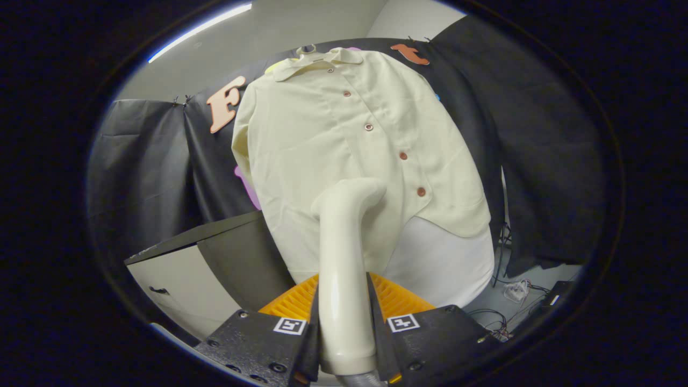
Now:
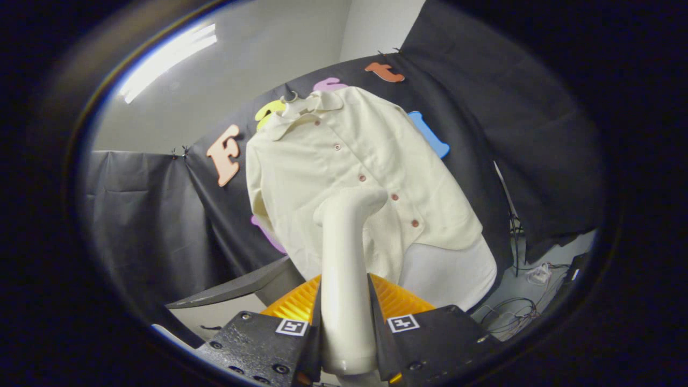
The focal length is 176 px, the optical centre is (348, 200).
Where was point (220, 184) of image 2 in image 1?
[212, 130]
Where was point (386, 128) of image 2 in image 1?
[406, 88]
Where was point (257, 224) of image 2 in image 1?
[240, 175]
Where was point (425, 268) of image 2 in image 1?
[421, 250]
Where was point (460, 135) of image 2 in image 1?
[475, 127]
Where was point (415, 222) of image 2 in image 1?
[421, 191]
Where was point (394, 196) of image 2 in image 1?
[403, 155]
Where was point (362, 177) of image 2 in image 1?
[369, 126]
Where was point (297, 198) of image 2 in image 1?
[286, 138]
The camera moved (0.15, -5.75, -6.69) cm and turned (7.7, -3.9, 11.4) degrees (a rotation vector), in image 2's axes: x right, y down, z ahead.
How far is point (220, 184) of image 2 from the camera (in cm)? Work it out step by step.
In image 1: (212, 130)
Lens distortion: too large to triangulate
Estimated depth ≈ 75.0 cm
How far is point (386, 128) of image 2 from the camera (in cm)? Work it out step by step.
In image 1: (406, 88)
Lens distortion: too large to triangulate
Estimated depth ≈ 38.4 cm
